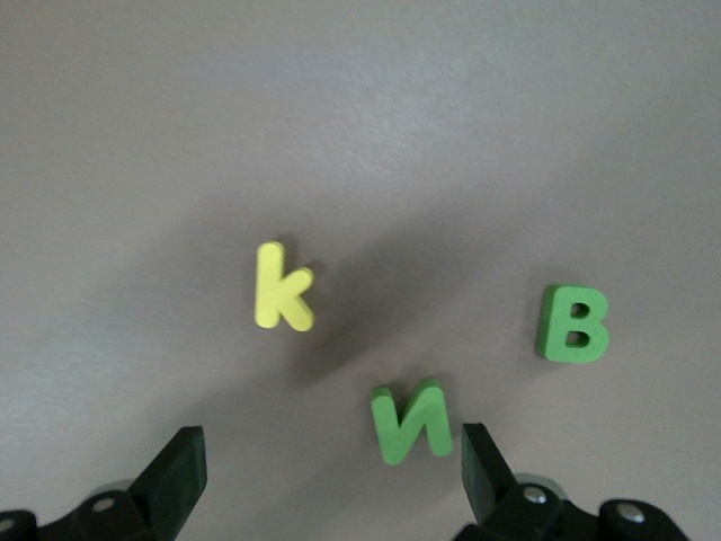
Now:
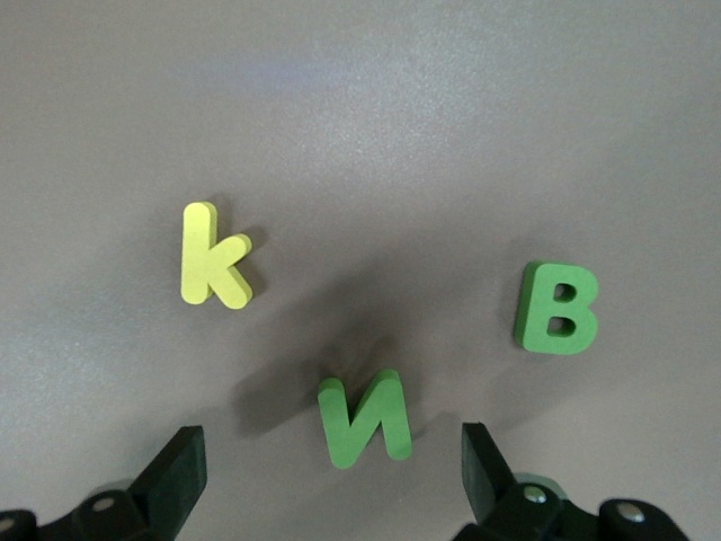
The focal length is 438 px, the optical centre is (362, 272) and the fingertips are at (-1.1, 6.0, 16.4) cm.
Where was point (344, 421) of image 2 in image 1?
[394, 423]
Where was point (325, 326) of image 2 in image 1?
[375, 343]
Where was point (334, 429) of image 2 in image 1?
[384, 431]
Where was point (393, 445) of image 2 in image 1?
[436, 444]
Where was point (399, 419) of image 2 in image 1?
[440, 421]
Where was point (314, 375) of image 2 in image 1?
[367, 385]
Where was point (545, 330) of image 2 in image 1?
[564, 343]
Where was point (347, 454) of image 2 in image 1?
[396, 452]
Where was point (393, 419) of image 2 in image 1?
[435, 422]
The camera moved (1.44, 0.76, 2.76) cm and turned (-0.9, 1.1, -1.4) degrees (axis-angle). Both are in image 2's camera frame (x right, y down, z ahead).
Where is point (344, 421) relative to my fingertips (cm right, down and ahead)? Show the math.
Match in image 1: (394, 423)
Lens distortion: small
Without the rotation = (394, 423) rotated by (0.9, -1.1, 1.4) degrees = (382, 416)
Disparity in x = 382 − 344 = 38 px
Pixels from centre = 382 − 362 = 20 px
Depth = (focal length × move right − pixels from centre × move ahead) / disparity = (438 × 1.44 − 20 × 2.76) / 38 = (630.72 − 55.2) / 38 = 575.52 / 38 = 15.1 cm
Right of the camera = (x − centre x) × depth / focal length = (344 − 362) × 15.1 / 438 = -0.6 cm
Down from the camera = (y − centre y) × depth / focal length = (421 − 272) × 15.1 / 438 = 5.1 cm
Offset = (right, down, depth) − fingertips = (-0.6, 5.1, 15.1) − (-1.1, 6.0, 16.4) = (0.5, -0.9, -1.3) cm
Is that point where the fingertips would close? yes
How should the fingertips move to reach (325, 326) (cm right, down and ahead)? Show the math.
Match in image 1: (375, 343)
Lens distortion: small
Without the rotation = (375, 343) rotated by (0.9, -1.1, 1.4) degrees = (365, 336)
Disparity in x = 365 − 325 = 40 px
Pixels from centre = 365 − 362 = 3 px
Depth = (focal length × move right − pixels from centre × move ahead) / disparity = (438 × 1.44 − 3 × 2.76) / 40 = (630.72 − 8.28) / 40 = 622.44 / 40 = 15.6 cm
Right of the camera = (x − centre x) × depth / focal length = (325 − 362) × 15.6 / 438 = -1.3 cm
Down from the camera = (y − centre y) × depth / focal length = (326 − 272) × 15.6 / 438 = 1.9 cm
Offset = (right, down, depth) − fingertips = (-1.3, 1.9, 15.6) − (-1.1, 6.0, 16.4) = (-0.2, -4.1, -0.8) cm
Is that point where the fingertips would close? no
